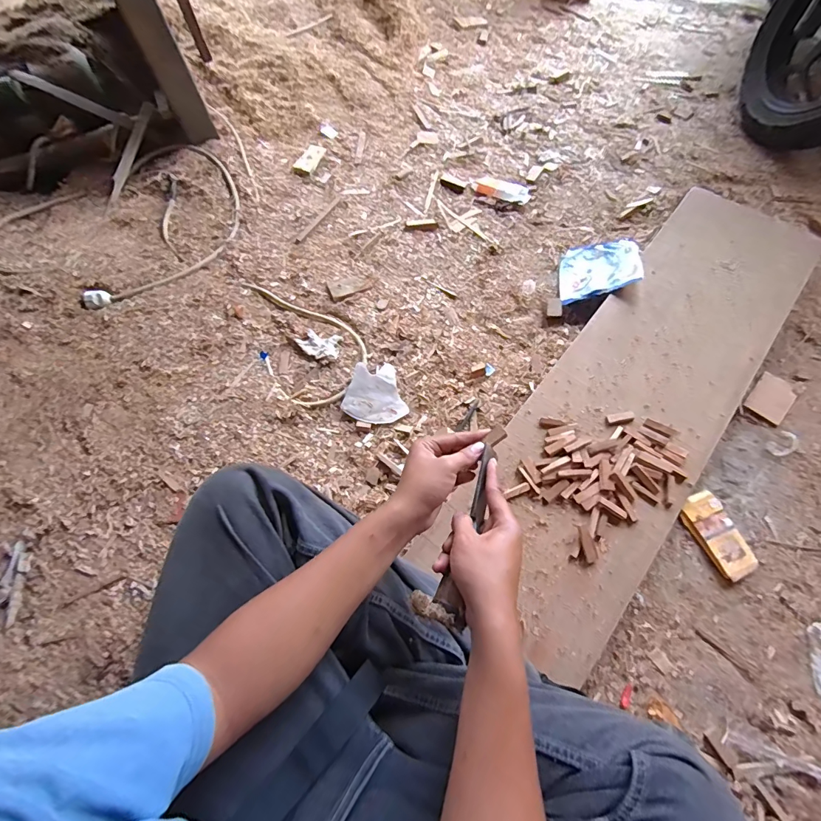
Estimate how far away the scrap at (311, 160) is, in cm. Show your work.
Edge pixels: (319, 145), (299, 175)
Actual size ≈ 9.3 cm
Apparent size = √((319 - 299)² + (175 - 145)²) = 36 px
Focal length ≈ 420 px
Depth = focal length · actual size / apparent size = 420 · 9.3 / 36 = 108.5 cm
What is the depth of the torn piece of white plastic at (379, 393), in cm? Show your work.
Edge pixels: (340, 407), (408, 407)
Actual size ≈ 12.7 cm
Apparent size = 408 - 340 = 68 px
Depth = focal length · actual size / apparent size = 420 · 12.7 / 68 = 78.4 cm
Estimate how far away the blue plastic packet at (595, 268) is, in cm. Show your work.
Edge pixels: (558, 280), (641, 256)
Actual size ≈ 18.0 cm
Apparent size = √((641 - 558)² + (280 - 256)²) = 86 px
Depth = focal length · actual size / apparent size = 420 · 18.0 / 86 = 87.9 cm
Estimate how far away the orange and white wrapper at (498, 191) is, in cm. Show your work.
Edge pixels: (473, 184), (530, 197)
Actual size ≈ 14.4 cm
Apparent size = √((530 - 473)² + (197 - 184)²) = 58 px
Depth = focal length · actual size / apparent size = 420 · 14.4 / 58 = 104.3 cm
